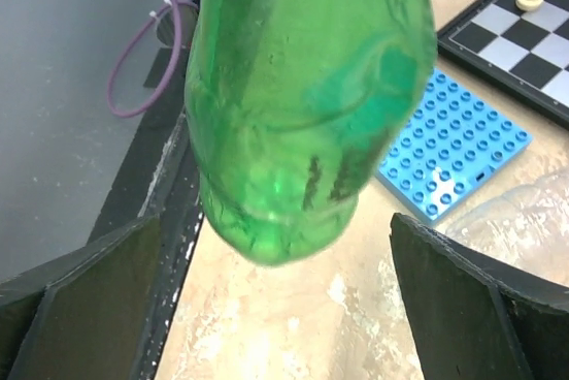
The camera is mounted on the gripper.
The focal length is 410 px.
Input: Because of the studded blue plate at <457, 140>, which side of the frame is the risky lane, right or left? Format: JSON
Output: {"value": "right"}
Input: Starting from the centre of the picture, which direction leads away from the studded blue plate at <457, 140>, right or left? Format: JSON
Output: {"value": "left"}
